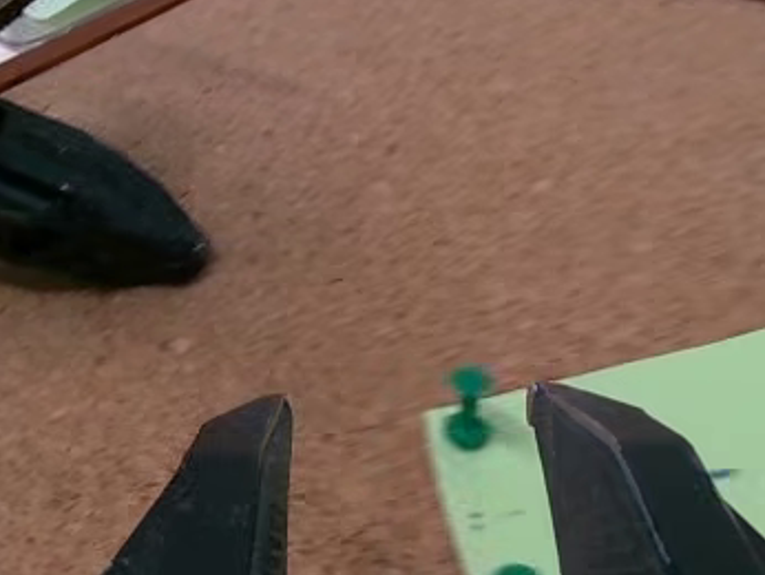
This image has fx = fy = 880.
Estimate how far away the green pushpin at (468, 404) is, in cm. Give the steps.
Physical size ≈ 1.4 cm
Endpoints: (466, 450), (470, 366)
Size in the image = √((470 − 466)² + (450 − 366)²) = 84 px
Distance from the camera = focal length × physical size / size in the image = 880 × 1.4 / 84 = 14.7 cm
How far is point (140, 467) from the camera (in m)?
0.154
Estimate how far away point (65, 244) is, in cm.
18.8
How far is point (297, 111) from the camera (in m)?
0.236
